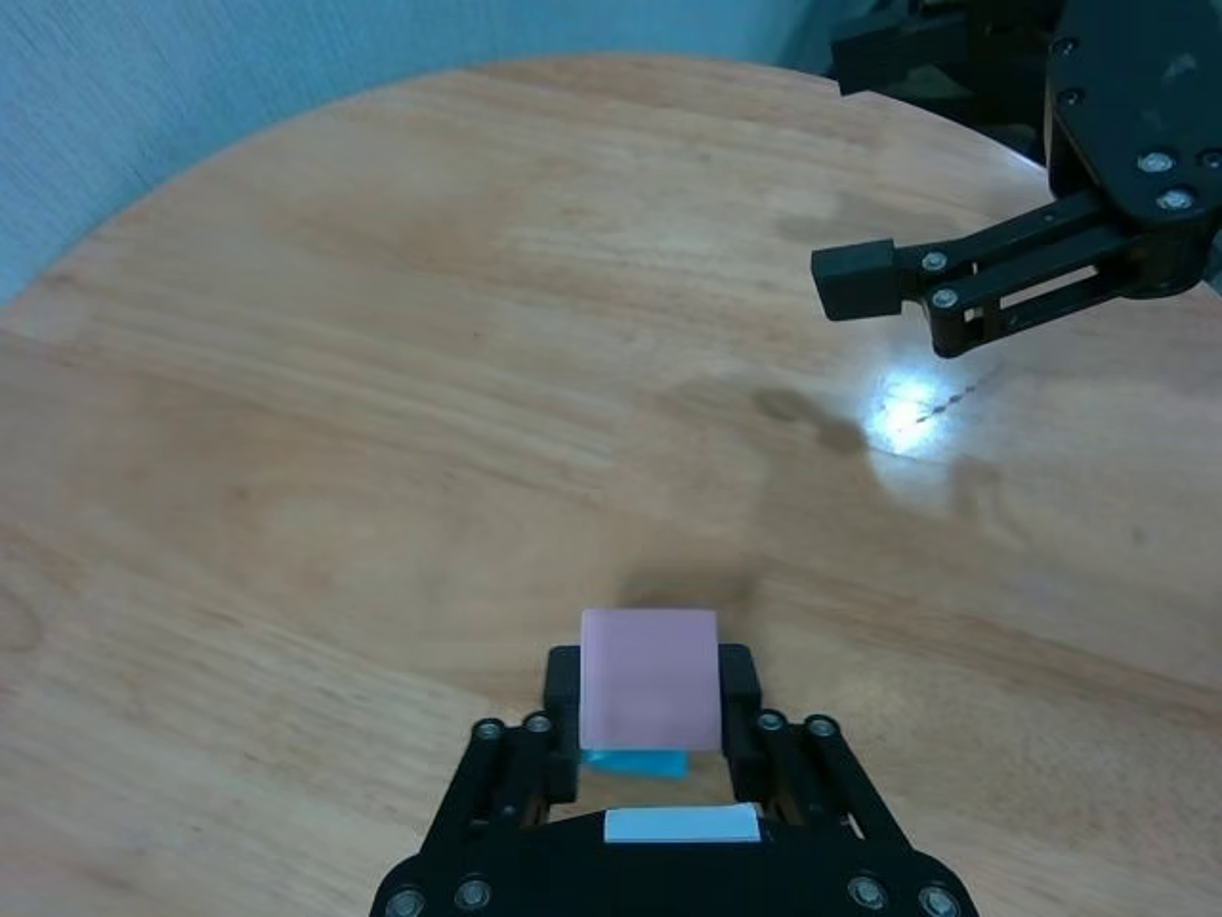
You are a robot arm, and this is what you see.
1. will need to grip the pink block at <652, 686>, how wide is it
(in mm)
Around 30 millimeters.
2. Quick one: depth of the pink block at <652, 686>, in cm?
Around 16.1 centimeters.
